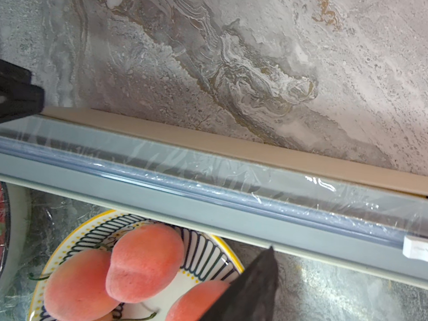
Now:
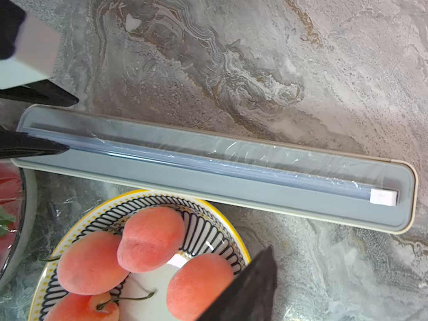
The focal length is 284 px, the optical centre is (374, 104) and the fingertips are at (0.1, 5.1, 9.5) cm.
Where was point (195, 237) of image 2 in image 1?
[196, 257]
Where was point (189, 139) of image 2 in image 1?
[178, 157]
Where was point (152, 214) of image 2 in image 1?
[143, 238]
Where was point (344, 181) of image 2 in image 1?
[368, 222]
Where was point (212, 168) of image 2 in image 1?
[206, 196]
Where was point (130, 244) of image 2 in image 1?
[118, 274]
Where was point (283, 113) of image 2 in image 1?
[293, 113]
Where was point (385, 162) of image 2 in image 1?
[422, 198]
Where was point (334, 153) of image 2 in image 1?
[356, 181]
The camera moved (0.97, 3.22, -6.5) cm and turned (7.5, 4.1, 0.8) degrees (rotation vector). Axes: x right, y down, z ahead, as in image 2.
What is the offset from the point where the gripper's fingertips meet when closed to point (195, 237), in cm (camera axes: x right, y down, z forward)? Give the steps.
Match in image 1: (196, 257)
Lens distortion: small
With the camera's turn undone = (196, 257) rotated by (-7.5, -4.1, -0.8) degrees = (151, 322)
Parallax in y = 322 - 237 = 85 px
Pixels from centre = 322 - 104 = 218 px
Depth = (focal length * move down - pixels from centre * move ahead) / parallax = (284 * 3.22 - 218 * (-6.5)) / 85 = (914.48 - (-1417)) / 85 = 2331.48 / 85 = 27.4 cm
Right of the camera ~ -17.4 cm
Down from the camera ~ 12.0 cm
From the fingertips = (right, down, depth) - fingertips = (-17.4, 12.0, 27.4) - (0.1, 5.1, 9.5) = (-17.5, 6.9, 17.9) cm
Between the fingers? no
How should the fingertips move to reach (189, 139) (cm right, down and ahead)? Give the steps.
Match in image 1: (178, 157)
Lens distortion: small
With the camera's turn undone = (178, 157) rotated by (-7.5, -4.1, -0.8) degrees = (140, 204)
Parallax in y = 204 - 139 = 65 px
Pixels from centre = 204 - 104 = 100 px
Depth = (focal length * move down - pixels from centre * move ahead) / parallax = (284 * 3.22 - 100 * (-6.5)) / 65 = (914.48 - (-650)) / 65 = 1564.48 / 65 = 24.1 cm
Right of the camera ~ -15.8 cm
Down from the camera ~ 2.8 cm
From the fingertips = (right, down, depth) - fingertips = (-15.8, 2.8, 24.1) - (0.1, 5.1, 9.5) = (-15.9, -2.3, 14.6) cm
Between the fingers? no
